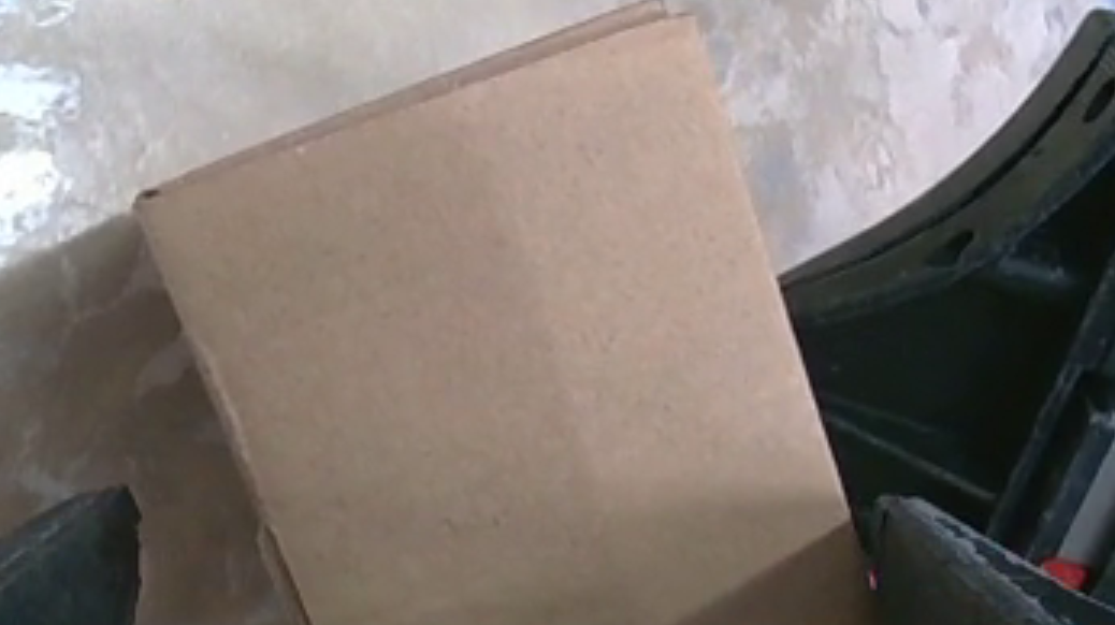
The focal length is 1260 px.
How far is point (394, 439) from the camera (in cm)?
12.8
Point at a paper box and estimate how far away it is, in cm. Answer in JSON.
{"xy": [478, 304], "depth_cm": 12.7}
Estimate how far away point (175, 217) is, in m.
0.121
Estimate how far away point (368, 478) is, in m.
0.128
